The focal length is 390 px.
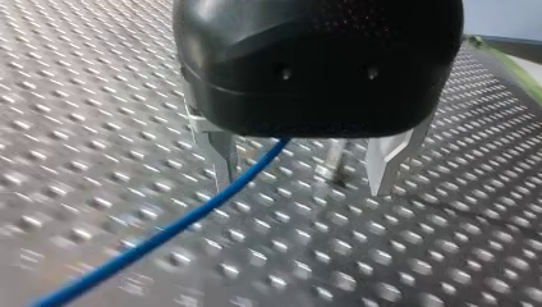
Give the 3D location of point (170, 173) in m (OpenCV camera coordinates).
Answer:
(-0.054, 0.004, 0.200)

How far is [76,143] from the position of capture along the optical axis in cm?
20.2

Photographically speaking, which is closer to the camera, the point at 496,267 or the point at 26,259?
the point at 26,259

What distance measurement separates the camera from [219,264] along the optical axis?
0.525 feet

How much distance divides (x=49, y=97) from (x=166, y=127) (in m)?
0.070

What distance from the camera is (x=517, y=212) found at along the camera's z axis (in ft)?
0.814

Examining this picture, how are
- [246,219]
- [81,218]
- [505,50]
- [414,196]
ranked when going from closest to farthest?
[81,218] < [246,219] < [414,196] < [505,50]

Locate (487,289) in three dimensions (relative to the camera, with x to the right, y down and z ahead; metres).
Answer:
(0.101, 0.059, 0.185)

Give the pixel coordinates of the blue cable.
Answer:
[192,216]

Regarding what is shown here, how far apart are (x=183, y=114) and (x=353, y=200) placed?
0.120 meters

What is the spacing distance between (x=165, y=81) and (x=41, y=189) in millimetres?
135

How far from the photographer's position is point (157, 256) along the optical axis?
156 mm

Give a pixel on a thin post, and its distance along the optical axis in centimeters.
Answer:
(331, 164), 22.7 centimeters

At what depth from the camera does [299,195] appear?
0.210 m

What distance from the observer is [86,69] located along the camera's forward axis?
269mm

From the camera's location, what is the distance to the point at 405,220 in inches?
8.42

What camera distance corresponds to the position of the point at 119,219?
0.167 meters

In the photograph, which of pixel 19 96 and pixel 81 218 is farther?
pixel 19 96

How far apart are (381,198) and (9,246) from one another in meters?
0.180
